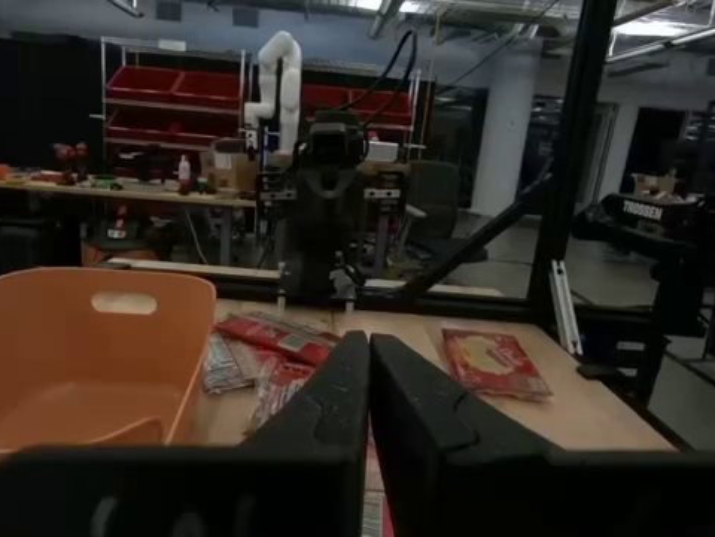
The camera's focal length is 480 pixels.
Give an estimate of the distance between the basket wall near (15, 358) and point (493, 309). Report lengths in m. Round it.

0.7 metres.

How far away from the viewer does point (164, 121) sit? Report lengths in m. Round it.

3.8 metres.

The basket wall near (15, 358) vs point (230, 188), which is nearer the lens?

The basket wall near (15, 358).

